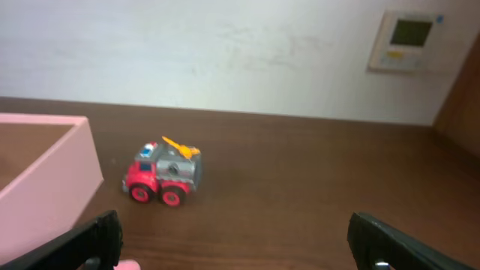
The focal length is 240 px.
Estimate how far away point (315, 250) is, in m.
0.285
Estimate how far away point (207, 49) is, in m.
0.566
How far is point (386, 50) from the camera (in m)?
0.573
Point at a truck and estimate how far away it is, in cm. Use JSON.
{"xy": [163, 172], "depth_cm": 31.1}
